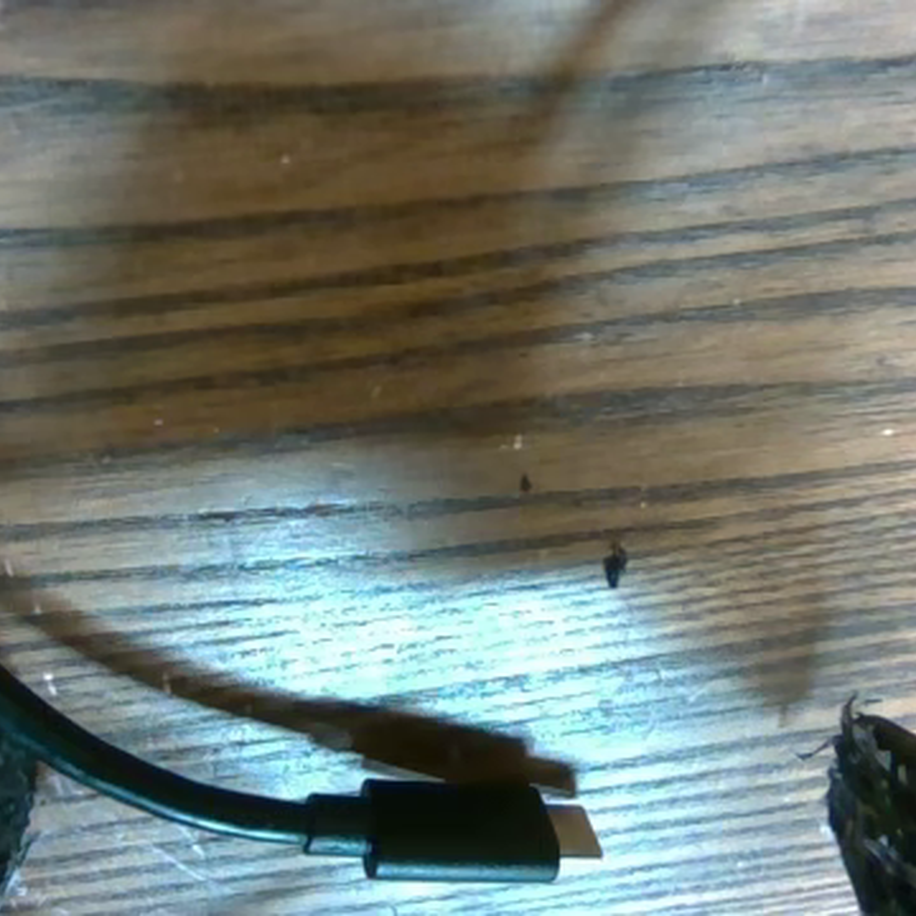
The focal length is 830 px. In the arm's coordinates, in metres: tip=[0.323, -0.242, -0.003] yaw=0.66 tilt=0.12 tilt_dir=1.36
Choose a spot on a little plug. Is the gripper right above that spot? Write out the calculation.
Little plug: pixel (464, 833)
Where the gripper would land: (428, 721)
Gap right in the image ≈ 0.003 m
Gap up in the image ≈ -0.010 m
Image right, in the arm's axes = (cos(yaw), sin(yaw)) = (cos(0.66), sin(0.66)) = (0.790, 0.613)
Image up, in the arm's axes = (-sin(yaw), cos(yaw)) = (-0.613, 0.790)
Move = gap right × image right + gap up × image up = 0.003 × (0.790, 0.613) + (-0.010) × (-0.613, 0.790) = (0.009, -0.006) m
New position = tip + move = (0.323, -0.242) + (0.009, -0.006) = (0.332, -0.248) m
Length of the move = √(0.009² + (-0.006)²) = 0.011 m
Lined up (within 0.02 m)? 0.011 < 0.02, so yes
